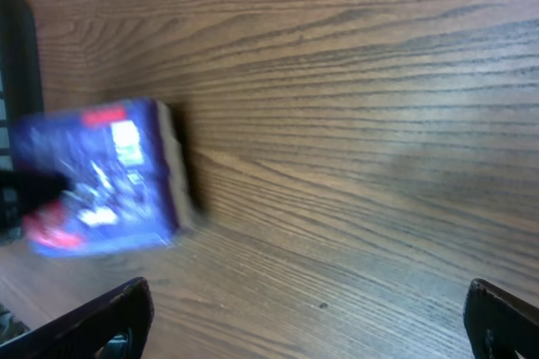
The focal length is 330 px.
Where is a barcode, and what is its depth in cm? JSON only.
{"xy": [126, 136], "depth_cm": 27.2}
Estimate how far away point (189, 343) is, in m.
0.376
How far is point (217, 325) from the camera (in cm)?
34.6
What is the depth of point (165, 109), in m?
0.292
